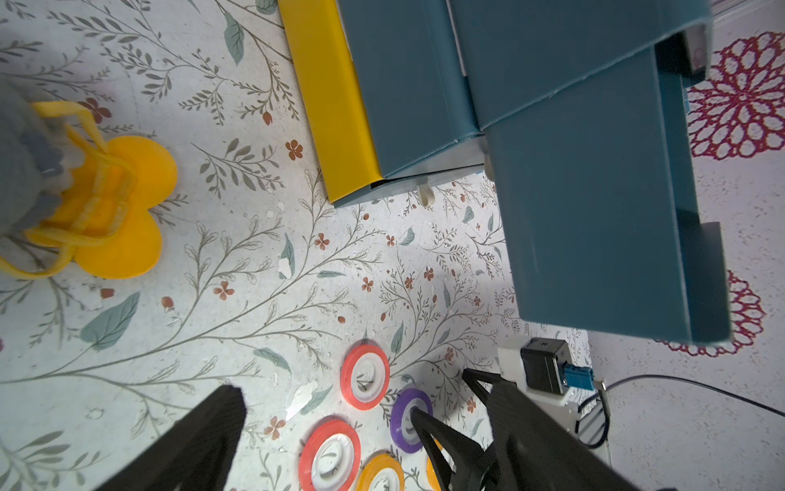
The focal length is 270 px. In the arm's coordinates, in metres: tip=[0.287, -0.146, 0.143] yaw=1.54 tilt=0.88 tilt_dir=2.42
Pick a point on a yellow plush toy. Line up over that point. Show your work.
Yellow plush toy: at (114, 203)
Where the gripper would land: (260, 343)
Gap right in the image ≈ -0.088 m
Gap up in the image ≈ 0.081 m
Image right, in the arm's axes = (cos(yaw), sin(yaw)) = (cos(1.54), sin(1.54)) = (0.031, 1.000)
Image up, in the arm's axes = (-sin(yaw), cos(yaw)) = (-1.000, 0.031)
Move = gap right * image right + gap up * image up = -0.088 * (0.031, 1.000) + 0.081 * (-1.000, 0.031) = (-0.084, -0.085) m
Goal = tip + move = (0.287, -0.146) + (-0.084, -0.085) = (0.203, -0.231) m
Distance to move = sqrt((-0.084)^2 + (-0.085)^2) = 0.120 m
Lined up to begin with (within 0.02 m)? 0.120 >= 0.02, so no
